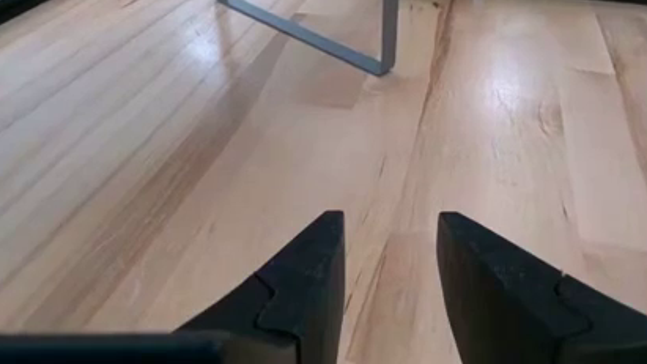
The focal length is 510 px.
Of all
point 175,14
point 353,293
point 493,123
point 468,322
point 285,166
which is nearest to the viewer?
point 468,322

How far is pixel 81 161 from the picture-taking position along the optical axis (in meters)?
0.31

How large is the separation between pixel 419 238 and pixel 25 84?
310 millimetres

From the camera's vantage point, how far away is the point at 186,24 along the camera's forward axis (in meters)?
0.45

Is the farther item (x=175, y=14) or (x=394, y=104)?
(x=175, y=14)

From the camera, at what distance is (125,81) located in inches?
14.88

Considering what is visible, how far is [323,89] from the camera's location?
365 millimetres

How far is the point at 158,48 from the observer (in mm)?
419

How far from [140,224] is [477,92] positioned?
24.0cm

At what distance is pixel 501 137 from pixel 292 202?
141 mm

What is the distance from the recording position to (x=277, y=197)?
0.28 metres

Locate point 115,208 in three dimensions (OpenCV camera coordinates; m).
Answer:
(-0.109, 0.014, 0.274)

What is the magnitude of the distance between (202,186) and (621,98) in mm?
294

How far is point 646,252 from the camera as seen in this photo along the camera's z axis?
24.3 cm

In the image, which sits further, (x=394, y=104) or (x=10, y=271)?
(x=394, y=104)

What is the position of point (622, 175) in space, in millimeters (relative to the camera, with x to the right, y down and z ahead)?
(174, -4, 287)

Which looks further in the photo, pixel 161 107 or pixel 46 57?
pixel 46 57

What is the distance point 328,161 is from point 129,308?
5.17 inches

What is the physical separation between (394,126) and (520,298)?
265 mm

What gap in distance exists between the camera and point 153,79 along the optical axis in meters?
0.38

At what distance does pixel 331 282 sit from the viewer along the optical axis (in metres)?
0.08

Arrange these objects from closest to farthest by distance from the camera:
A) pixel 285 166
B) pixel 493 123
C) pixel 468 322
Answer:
pixel 468 322 → pixel 285 166 → pixel 493 123

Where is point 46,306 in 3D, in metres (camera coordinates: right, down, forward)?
(-0.120, 0.053, 0.229)
